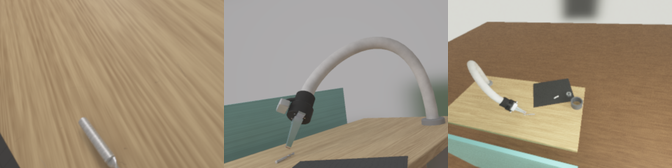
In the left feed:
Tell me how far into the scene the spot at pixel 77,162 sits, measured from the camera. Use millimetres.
About 158 mm from the camera.
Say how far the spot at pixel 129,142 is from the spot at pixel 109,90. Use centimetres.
Roughly 4.8 cm.
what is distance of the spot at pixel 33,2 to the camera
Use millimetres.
It's 318 mm away.
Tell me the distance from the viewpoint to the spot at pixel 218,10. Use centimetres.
17.0 cm.
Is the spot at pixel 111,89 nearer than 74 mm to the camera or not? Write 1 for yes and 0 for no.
0
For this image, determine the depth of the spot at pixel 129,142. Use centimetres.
About 14.9 cm from the camera.
